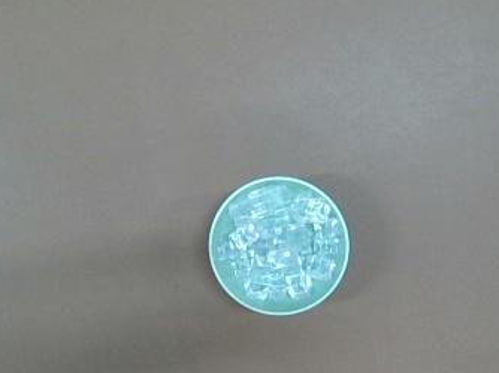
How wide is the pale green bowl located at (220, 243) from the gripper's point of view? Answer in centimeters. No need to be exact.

Around 14 cm, I'd say.

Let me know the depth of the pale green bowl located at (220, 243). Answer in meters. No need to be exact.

0.56 m or so.

